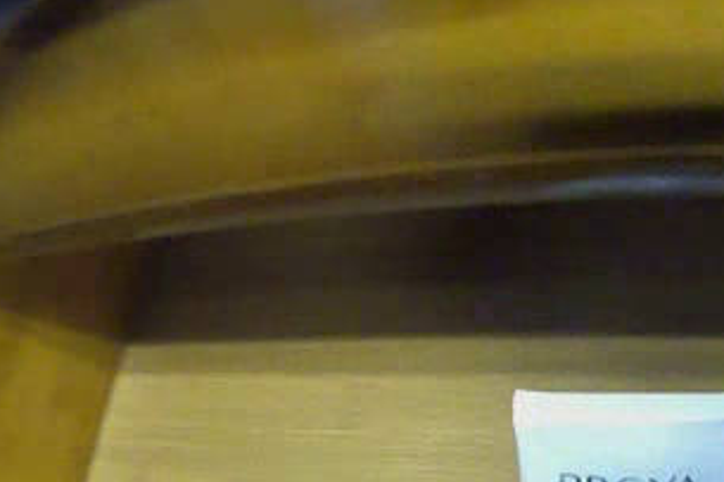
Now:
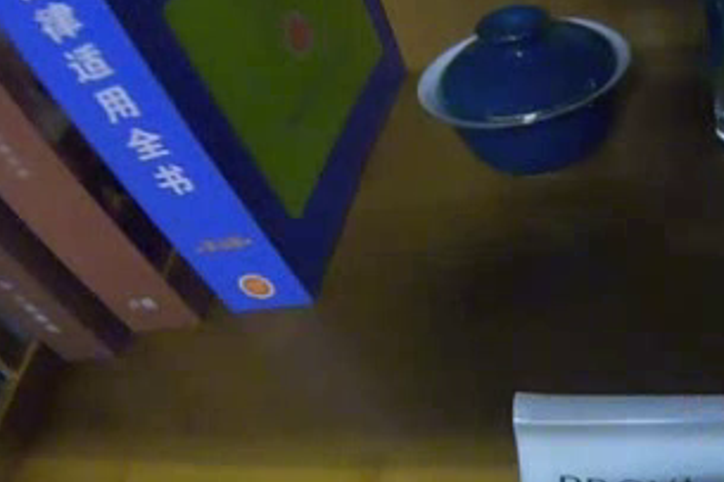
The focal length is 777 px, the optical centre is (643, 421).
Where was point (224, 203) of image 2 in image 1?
out of view
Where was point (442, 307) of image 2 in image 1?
out of view
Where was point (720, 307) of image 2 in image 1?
out of view
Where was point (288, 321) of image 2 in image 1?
out of view
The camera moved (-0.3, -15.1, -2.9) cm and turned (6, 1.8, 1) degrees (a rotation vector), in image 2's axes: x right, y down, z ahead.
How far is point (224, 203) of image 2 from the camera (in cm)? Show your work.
Same point in image 1: out of view, so can't triangulate
Depth by eye ≈ 21.3 cm
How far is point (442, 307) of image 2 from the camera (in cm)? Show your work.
Same point in image 1: out of view, so can't triangulate
Depth by eye ≈ 25.5 cm
